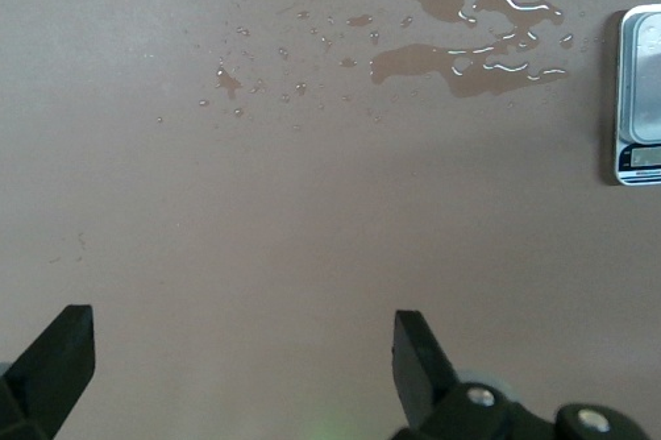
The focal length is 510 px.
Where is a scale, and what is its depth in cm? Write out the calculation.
Position in the image: (655, 133)
Edge pixels: (654, 5), (654, 183)
Apparent size = 183 - 5 = 178 px
True size ≈ 20.2 cm
Depth = focal length * true size / apparent size = 510 * 20.2 / 178 = 57.9 cm
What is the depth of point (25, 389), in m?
0.115
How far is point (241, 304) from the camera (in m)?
0.658
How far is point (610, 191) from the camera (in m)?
0.613
